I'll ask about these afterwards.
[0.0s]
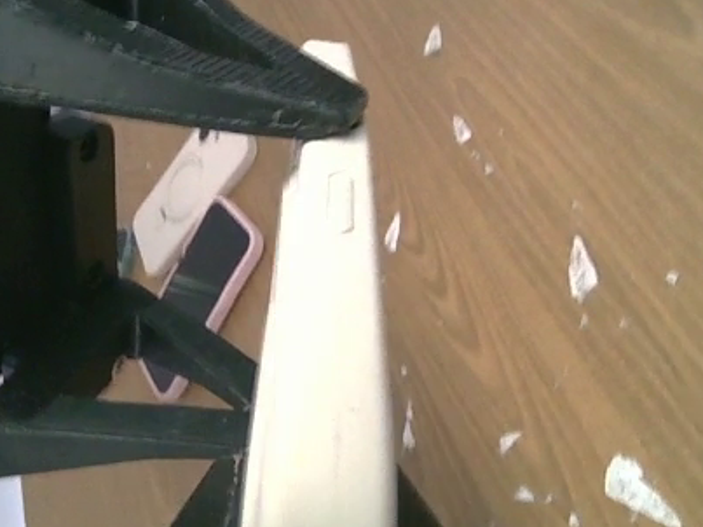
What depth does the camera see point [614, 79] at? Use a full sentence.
The distance between the camera and point [614, 79] comes out to 33.3 centimetres.
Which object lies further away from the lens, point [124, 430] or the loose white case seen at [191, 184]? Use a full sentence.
Of point [124, 430] and the loose white case seen at [191, 184], the more remote from the camera is the loose white case seen at [191, 184].
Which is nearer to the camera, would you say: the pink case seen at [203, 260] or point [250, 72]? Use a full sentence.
Of the two, the pink case seen at [203, 260] and point [250, 72], the one nearest the camera is point [250, 72].
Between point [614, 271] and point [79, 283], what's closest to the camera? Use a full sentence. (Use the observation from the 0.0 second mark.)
Comparing how far point [614, 271] and point [79, 283] are from the camera, the nearer is point [79, 283].
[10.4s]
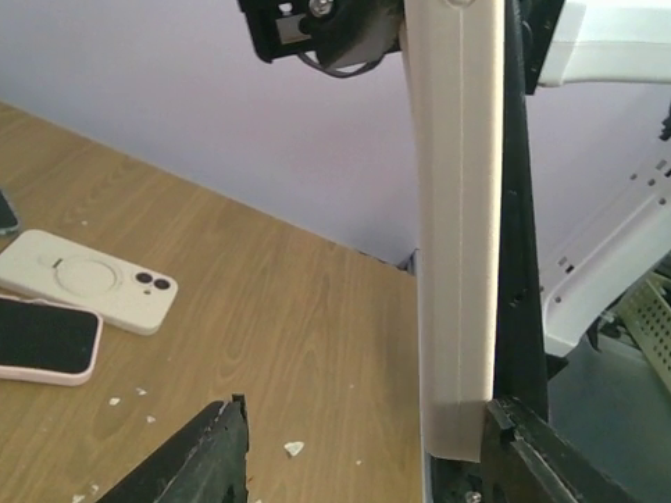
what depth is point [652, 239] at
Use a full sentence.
In camera coordinates, point [652, 239] has a depth of 40.3 centimetres.
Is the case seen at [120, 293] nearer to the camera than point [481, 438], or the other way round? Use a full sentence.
Of the case seen at [120, 293] and point [481, 438], the one nearer the lens is point [481, 438].
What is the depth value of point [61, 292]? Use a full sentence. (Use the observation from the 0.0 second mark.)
The depth of point [61, 292] is 18.6 centimetres.
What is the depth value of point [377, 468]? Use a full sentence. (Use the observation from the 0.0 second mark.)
Relative to the camera, point [377, 468] sits at a depth of 6.8 centimetres.
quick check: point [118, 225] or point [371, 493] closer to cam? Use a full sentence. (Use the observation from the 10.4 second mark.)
When point [118, 225] and point [371, 493] are compared by distance to the camera, the closer is point [371, 493].
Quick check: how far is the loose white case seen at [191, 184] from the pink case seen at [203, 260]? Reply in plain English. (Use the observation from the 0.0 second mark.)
Straight-line distance, the loose white case seen at [191, 184] to the pink case seen at [203, 260]: 7.5 centimetres.
